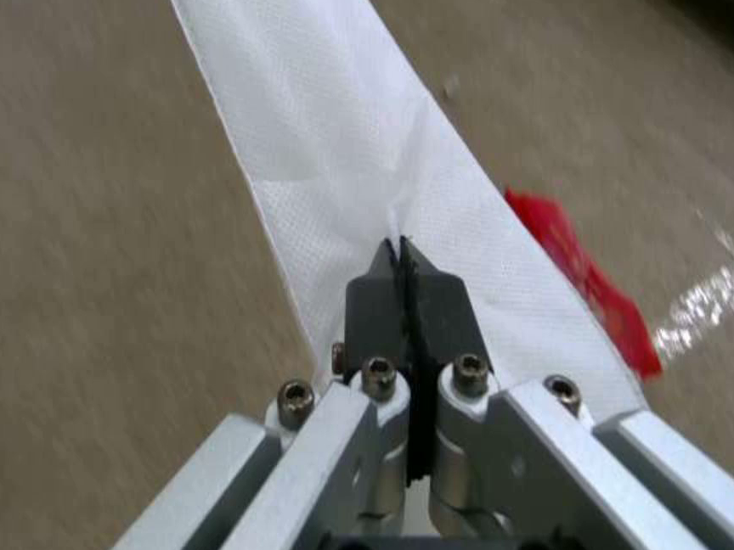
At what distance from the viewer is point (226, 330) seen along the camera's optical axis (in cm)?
34.6

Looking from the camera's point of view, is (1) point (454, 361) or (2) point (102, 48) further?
(2) point (102, 48)

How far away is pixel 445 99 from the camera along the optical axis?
2.181ft

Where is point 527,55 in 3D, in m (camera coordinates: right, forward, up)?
(0.342, 0.881, 0.351)

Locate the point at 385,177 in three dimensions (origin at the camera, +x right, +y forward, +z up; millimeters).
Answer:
(7, 157, 28)

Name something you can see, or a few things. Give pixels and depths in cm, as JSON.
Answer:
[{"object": "slipper", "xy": [333, 116], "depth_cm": 15.6}]

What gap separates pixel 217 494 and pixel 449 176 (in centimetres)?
12.8

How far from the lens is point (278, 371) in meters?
0.344

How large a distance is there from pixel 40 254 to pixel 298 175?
0.961 feet

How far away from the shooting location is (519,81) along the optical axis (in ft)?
2.626

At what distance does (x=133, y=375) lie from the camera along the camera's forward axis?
30.3 centimetres

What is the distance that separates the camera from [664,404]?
1.553ft

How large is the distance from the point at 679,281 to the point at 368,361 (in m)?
0.693

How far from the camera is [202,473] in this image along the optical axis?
69 millimetres

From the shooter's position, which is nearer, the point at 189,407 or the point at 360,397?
the point at 360,397

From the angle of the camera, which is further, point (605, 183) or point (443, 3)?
point (443, 3)

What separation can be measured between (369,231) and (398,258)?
17mm

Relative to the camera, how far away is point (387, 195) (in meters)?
0.157
